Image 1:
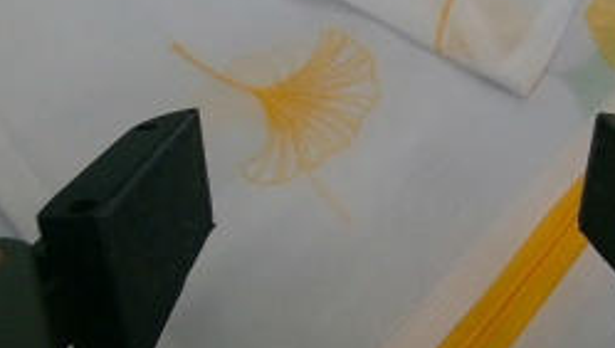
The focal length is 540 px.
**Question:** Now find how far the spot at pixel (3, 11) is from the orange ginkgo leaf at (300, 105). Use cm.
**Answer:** It's about 9.2 cm.

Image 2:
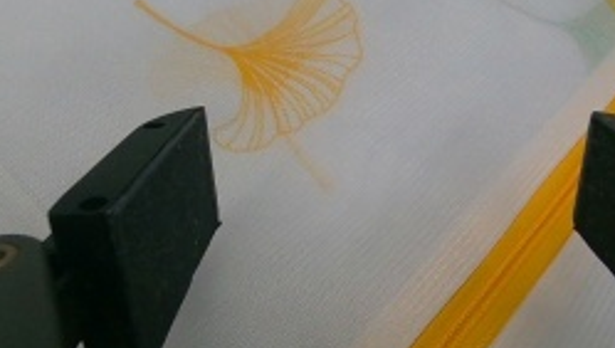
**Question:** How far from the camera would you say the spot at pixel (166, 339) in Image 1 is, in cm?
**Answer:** Somewhere near 12.3 cm.

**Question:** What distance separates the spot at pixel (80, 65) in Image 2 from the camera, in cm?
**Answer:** Close to 13.9 cm.

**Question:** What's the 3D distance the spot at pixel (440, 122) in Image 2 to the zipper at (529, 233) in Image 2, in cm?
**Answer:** Somewhere around 3.6 cm.

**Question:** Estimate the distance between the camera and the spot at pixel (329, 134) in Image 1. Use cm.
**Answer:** It's roughly 15.1 cm from the lens.

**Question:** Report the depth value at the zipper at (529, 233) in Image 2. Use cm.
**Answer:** 12.4 cm or so.

